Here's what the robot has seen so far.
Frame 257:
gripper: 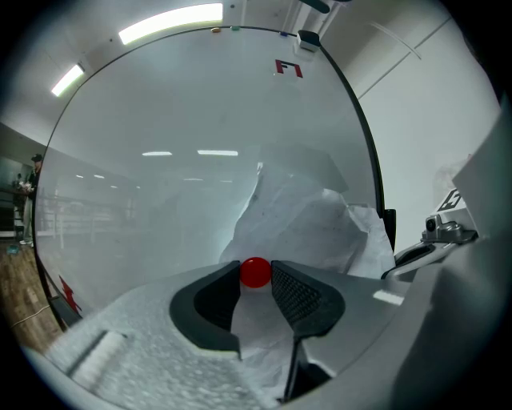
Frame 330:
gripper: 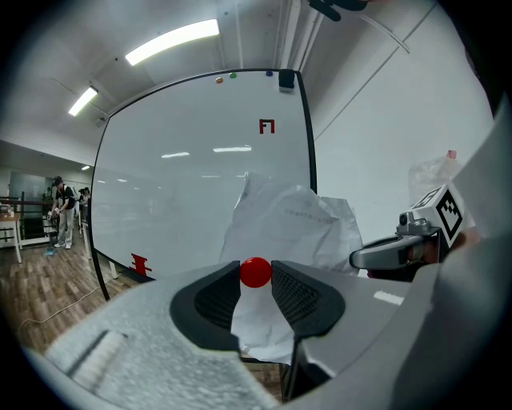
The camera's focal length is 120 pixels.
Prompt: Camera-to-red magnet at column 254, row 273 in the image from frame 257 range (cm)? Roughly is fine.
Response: About 10 cm

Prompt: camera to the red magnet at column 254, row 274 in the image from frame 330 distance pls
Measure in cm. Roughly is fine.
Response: About 10 cm

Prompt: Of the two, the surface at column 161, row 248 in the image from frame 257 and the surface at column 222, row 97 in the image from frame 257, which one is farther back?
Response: The surface at column 222, row 97 in the image from frame 257

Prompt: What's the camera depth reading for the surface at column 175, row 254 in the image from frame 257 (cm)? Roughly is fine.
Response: About 10 cm

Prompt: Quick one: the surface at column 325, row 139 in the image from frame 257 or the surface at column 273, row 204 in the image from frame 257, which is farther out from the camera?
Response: The surface at column 325, row 139 in the image from frame 257

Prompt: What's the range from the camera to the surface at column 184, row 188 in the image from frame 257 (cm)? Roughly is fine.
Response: About 11 cm

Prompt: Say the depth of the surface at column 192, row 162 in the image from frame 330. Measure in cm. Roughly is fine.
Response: About 35 cm

